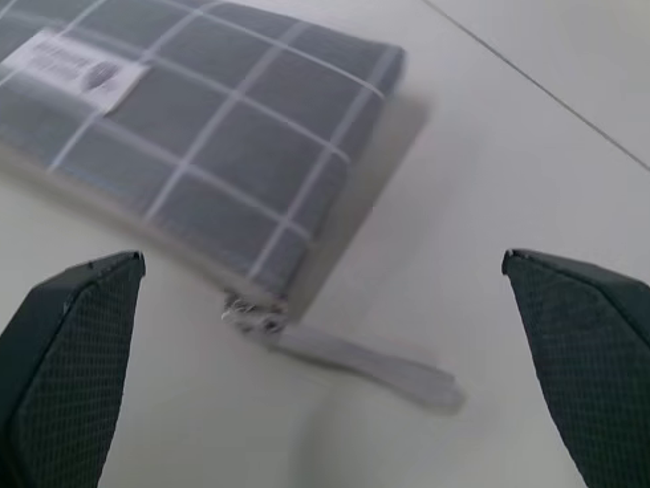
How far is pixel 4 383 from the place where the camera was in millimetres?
57

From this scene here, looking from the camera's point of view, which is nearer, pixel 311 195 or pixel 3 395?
pixel 3 395

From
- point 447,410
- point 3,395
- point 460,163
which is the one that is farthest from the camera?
point 460,163

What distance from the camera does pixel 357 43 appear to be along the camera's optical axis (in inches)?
8.77

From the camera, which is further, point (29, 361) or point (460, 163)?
point (460, 163)

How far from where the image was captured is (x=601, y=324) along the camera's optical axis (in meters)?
0.077

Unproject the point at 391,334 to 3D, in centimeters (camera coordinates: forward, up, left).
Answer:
(16.1, -2.7, -2.0)

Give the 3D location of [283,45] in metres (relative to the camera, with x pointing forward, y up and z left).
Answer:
(0.203, 0.078, 0.016)

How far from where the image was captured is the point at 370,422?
0.476 ft

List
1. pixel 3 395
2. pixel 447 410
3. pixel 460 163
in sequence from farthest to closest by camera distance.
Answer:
pixel 460 163
pixel 447 410
pixel 3 395

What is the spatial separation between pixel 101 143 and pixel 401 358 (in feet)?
0.385

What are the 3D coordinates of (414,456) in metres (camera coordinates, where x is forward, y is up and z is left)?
(0.140, -0.055, -0.023)

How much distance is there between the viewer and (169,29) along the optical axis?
0.654 feet

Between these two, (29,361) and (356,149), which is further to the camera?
(356,149)

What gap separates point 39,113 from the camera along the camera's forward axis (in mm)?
171

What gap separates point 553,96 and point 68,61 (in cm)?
20.3

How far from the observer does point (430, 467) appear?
138mm

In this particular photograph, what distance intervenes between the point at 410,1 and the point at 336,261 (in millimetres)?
173

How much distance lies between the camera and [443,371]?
154mm

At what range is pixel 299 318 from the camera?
160 millimetres

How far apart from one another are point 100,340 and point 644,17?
0.307 meters

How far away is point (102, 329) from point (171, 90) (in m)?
0.126

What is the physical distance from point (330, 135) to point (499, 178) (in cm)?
6.7
